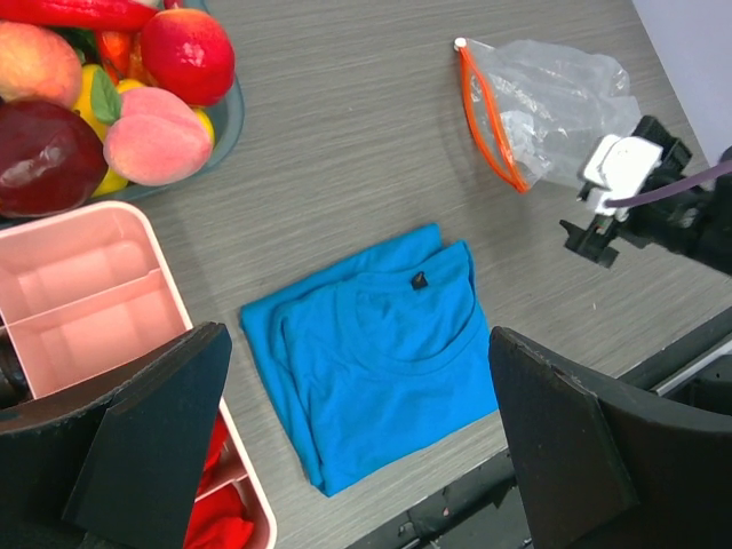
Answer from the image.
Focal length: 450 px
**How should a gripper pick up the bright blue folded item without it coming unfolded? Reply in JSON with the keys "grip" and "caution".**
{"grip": "pinch through all the folded layers together", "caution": "lift slowly and keep it supported, as it is soft and can unfold if only the top layer is held"}

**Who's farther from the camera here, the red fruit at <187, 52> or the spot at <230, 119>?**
Probably the spot at <230, 119>.

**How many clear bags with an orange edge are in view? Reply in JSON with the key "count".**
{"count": 1}

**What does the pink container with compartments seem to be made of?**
It seems to be made of smooth, rigid plastic.

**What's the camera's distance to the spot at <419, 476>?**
18.6 inches from the camera.

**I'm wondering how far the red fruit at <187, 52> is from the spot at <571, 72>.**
roughly 21.5 inches

